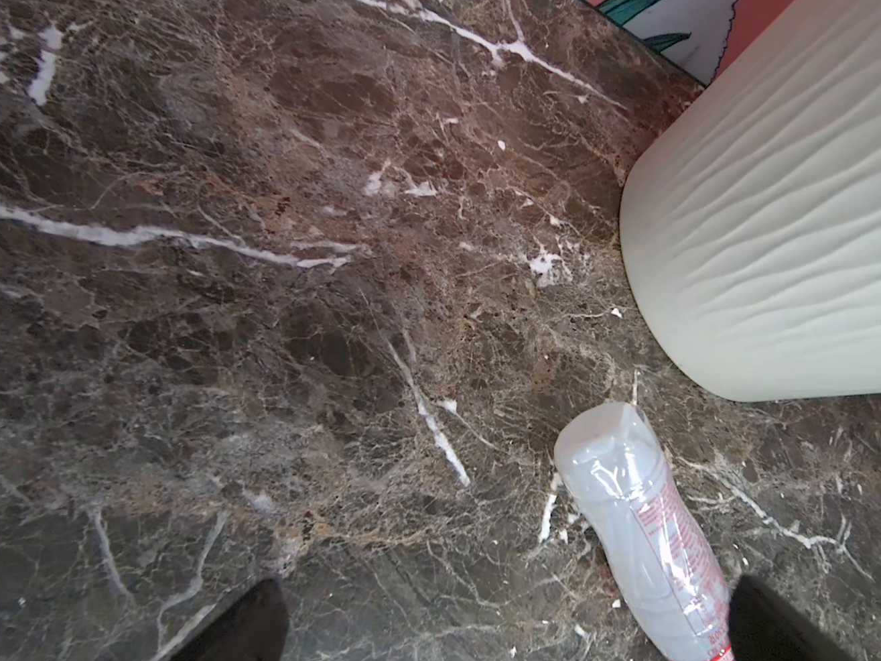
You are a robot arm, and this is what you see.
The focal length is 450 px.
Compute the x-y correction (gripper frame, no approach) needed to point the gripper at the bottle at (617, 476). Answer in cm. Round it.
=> right by 5 cm / down by 6 cm
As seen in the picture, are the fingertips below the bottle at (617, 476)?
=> yes
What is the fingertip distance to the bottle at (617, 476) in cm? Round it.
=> 13 cm
